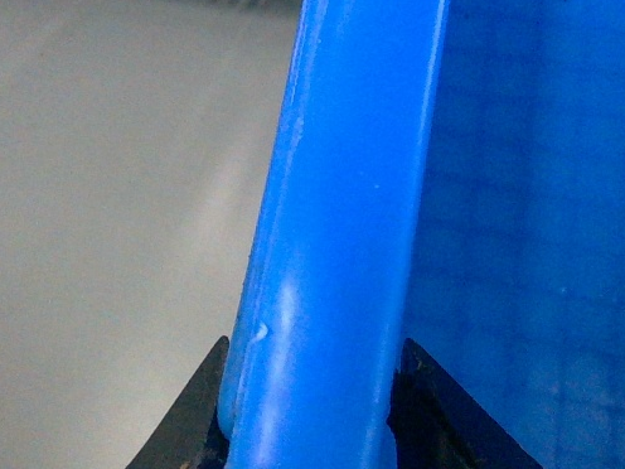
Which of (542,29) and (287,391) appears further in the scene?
(542,29)

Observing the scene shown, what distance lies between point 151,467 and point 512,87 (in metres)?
0.229

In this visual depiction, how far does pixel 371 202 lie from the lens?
66mm

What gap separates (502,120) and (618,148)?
52 millimetres

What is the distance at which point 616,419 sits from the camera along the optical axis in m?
0.204

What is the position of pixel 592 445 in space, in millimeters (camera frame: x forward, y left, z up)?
(201, -110, -83)

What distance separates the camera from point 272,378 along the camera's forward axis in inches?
2.45

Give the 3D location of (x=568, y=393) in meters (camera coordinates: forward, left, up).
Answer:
(0.206, -0.103, -0.064)

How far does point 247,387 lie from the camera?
2.44 inches

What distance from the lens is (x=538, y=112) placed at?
0.234 m

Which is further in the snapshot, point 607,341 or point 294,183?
point 607,341

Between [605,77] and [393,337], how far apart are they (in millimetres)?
229

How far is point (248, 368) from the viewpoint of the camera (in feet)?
0.206

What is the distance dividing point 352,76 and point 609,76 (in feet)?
0.722

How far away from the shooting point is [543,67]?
0.239 meters

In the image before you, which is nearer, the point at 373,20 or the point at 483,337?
the point at 373,20

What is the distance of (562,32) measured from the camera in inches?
9.54

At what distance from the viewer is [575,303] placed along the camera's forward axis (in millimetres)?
215

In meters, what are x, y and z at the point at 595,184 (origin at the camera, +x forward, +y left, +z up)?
(0.227, -0.124, 0.022)

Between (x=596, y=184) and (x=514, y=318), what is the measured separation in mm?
71

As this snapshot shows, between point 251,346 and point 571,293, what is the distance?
0.629 feet
